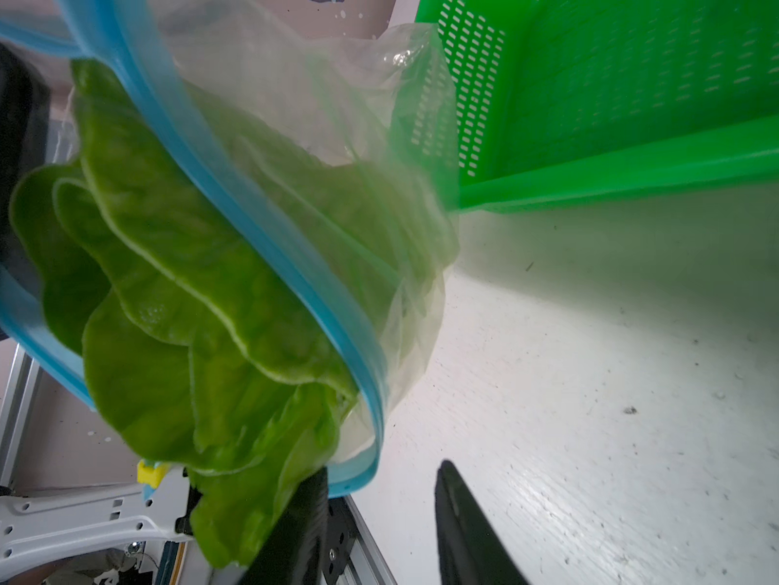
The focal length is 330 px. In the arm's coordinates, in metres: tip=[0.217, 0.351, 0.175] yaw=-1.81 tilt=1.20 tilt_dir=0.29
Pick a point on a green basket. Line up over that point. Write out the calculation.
Green basket: pixel (617, 98)
Going straight down, the gripper lands at: (614, 473)
Gap right in the picture ≈ 0.069 m
Gap up in the picture ≈ 0.218 m
Picture right, in the arm's axes = (cos(yaw), sin(yaw)) = (cos(-1.81), sin(-1.81)) = (-0.237, -0.972)
Picture up, in the arm's axes = (-sin(yaw), cos(yaw)) = (0.972, -0.237)
Move = gap right × picture right + gap up × picture up = 0.069 × (-0.237, -0.972) + 0.218 × (0.972, -0.237) = (0.196, -0.119) m
Target = tip + move = (0.217, 0.351) + (0.196, -0.119) = (0.413, 0.232) m
Length of the move = √(0.196² + (-0.119)²) = 0.229 m
Lined up before the move (within 0.02 m)? 0.229 ≥ 0.02, so no
